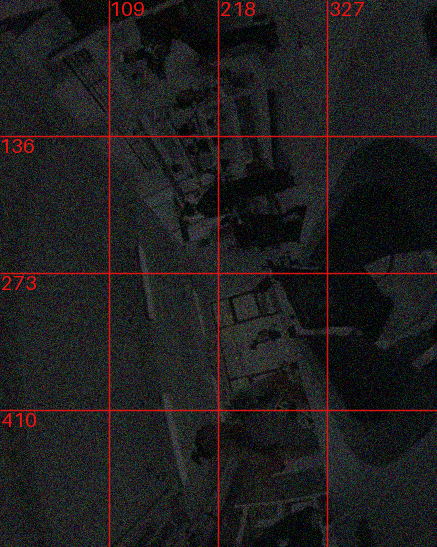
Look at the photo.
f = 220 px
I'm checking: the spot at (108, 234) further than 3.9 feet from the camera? yes
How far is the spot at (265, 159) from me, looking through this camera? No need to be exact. 12 feet
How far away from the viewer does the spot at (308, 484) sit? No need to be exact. 7 feet
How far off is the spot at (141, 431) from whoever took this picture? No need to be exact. 7 feet
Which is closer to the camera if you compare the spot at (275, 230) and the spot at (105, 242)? the spot at (275, 230)
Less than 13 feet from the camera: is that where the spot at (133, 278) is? yes
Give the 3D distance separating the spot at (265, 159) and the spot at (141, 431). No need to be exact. 15 feet
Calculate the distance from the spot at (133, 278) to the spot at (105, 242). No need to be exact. 3 feet
